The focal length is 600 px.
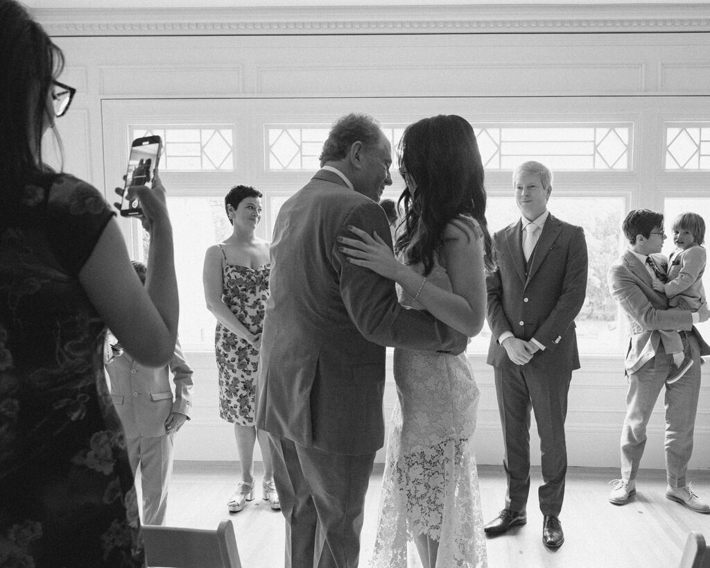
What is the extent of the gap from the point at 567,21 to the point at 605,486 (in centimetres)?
315

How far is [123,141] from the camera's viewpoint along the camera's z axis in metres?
4.45

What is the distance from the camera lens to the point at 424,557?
1.94m

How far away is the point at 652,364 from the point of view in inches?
140

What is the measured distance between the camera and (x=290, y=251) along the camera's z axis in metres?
1.72

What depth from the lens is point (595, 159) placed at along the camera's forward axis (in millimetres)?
4363

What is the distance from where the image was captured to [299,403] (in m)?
1.69

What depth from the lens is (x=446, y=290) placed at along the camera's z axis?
1.74 meters

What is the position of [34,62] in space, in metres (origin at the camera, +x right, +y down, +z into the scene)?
(-0.44, -0.30, 0.83)

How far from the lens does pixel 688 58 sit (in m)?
4.17

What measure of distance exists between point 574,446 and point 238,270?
2.71 meters

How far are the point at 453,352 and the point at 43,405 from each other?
1220 millimetres

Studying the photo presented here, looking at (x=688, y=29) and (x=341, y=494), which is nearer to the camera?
(x=341, y=494)

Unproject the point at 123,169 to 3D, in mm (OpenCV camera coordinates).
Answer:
(-1706, -844, 4441)

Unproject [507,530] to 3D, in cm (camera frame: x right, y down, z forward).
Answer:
(81, 131, 319)

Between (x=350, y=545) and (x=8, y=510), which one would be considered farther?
(x=350, y=545)

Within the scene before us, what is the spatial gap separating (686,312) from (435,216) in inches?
95.0

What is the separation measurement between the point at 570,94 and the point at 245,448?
3.24m

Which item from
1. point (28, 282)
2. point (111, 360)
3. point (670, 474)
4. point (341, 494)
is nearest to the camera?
point (28, 282)

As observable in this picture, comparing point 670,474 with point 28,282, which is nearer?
point 28,282

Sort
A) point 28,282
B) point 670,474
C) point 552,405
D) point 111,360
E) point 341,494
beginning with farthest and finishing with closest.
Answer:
1. point 670,474
2. point 552,405
3. point 111,360
4. point 341,494
5. point 28,282

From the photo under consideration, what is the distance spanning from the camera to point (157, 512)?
2506mm

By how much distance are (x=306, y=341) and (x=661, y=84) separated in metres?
3.72
